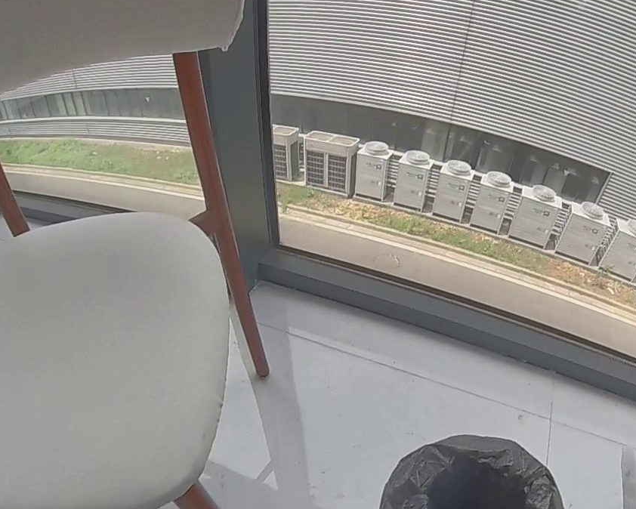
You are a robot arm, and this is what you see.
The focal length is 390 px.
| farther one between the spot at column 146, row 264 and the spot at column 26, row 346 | The spot at column 146, row 264 |
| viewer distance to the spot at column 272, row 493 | 22.7 inches |
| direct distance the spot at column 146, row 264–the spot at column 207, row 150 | 7.1 inches |
